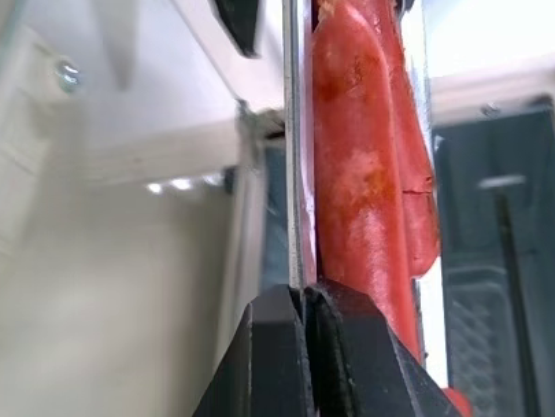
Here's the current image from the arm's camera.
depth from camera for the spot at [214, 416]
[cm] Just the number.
6.2
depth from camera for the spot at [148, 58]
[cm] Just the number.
28.1
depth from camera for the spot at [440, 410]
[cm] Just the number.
6.3
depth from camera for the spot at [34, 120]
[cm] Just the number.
19.2
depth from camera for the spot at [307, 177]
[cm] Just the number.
10.3
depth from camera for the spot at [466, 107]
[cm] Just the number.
26.2
